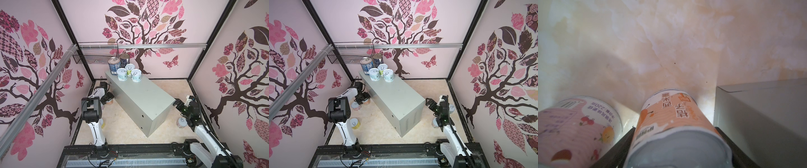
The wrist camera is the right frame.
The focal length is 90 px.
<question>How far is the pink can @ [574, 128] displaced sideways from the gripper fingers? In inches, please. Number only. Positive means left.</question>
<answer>+2.8</answer>
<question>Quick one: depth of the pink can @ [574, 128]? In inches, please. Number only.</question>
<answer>2.6</answer>
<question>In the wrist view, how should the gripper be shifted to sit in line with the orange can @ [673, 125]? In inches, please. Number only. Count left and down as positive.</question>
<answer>+0.0, -1.5</answer>
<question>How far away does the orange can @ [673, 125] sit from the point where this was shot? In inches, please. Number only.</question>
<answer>2.3</answer>
